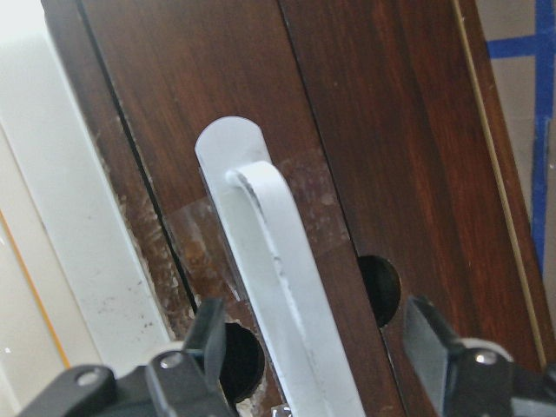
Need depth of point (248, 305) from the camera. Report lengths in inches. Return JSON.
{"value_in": 7}
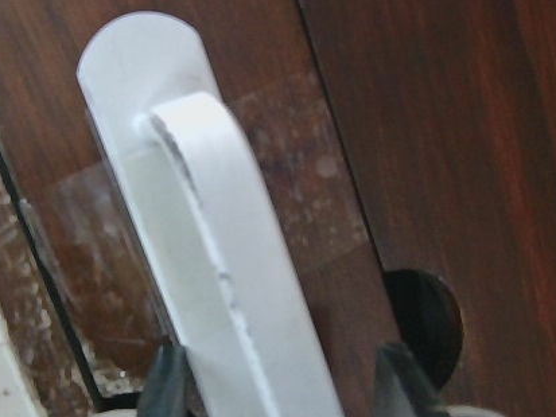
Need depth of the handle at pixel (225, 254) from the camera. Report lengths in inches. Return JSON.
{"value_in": 5}
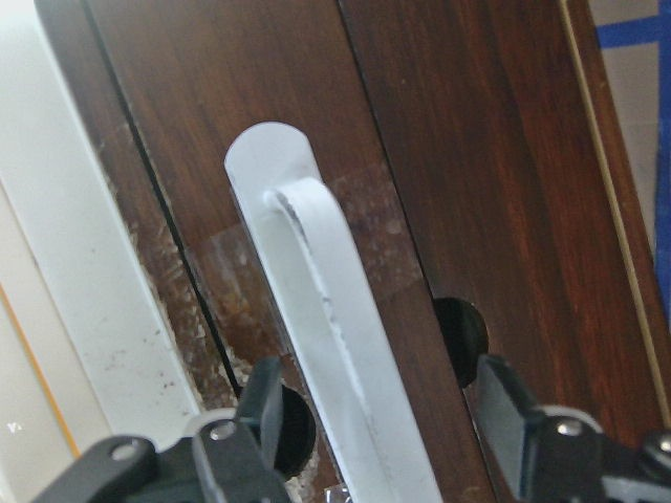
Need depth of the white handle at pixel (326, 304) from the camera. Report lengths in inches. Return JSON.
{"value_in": 5}
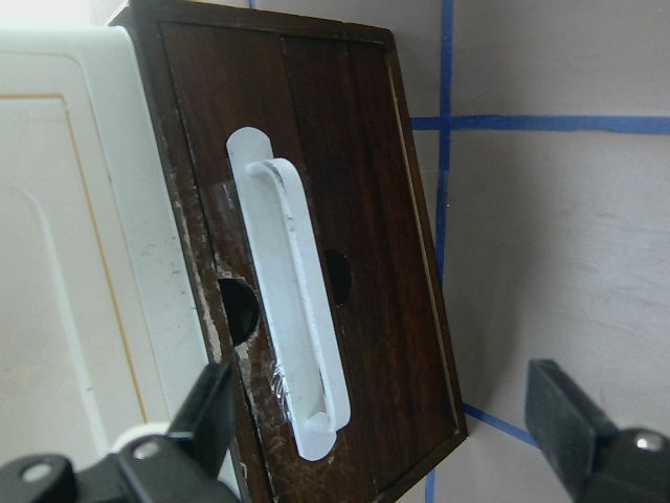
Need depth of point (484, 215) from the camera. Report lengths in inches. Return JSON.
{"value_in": 14}
